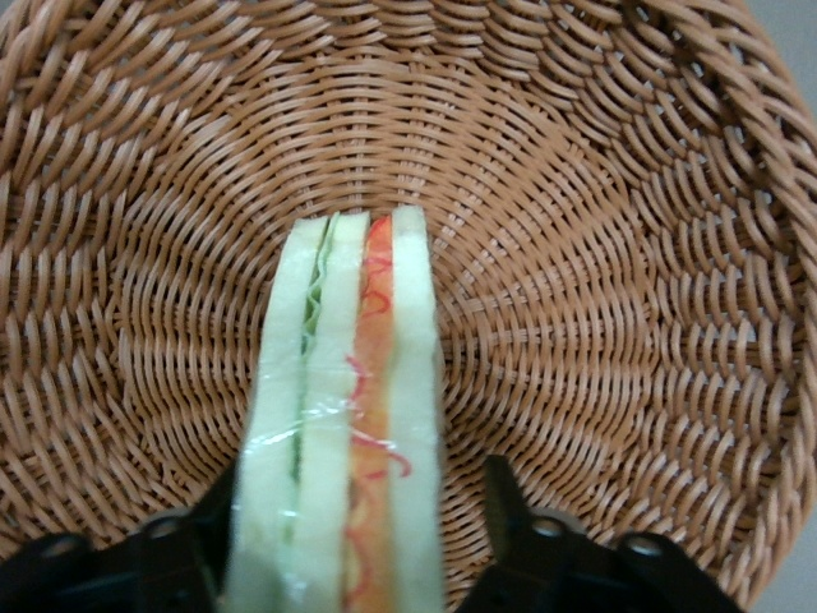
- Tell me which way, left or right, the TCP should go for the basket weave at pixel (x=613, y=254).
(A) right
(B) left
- (A)
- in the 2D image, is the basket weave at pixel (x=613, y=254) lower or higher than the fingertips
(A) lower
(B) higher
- (B)
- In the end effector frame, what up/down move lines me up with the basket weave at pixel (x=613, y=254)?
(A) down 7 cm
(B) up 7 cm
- (B)
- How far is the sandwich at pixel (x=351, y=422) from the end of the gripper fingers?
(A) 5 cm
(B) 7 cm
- (A)
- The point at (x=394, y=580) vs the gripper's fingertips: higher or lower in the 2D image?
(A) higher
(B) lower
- (B)
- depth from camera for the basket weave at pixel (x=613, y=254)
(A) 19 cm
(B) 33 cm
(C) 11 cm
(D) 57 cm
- (A)
